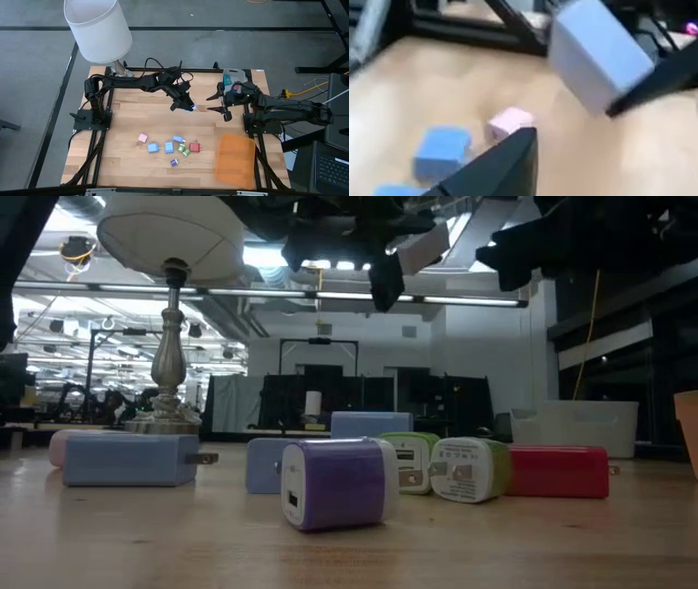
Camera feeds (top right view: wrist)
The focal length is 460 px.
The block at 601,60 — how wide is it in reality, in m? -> 0.035 m.
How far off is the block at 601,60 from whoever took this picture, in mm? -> 148 mm.
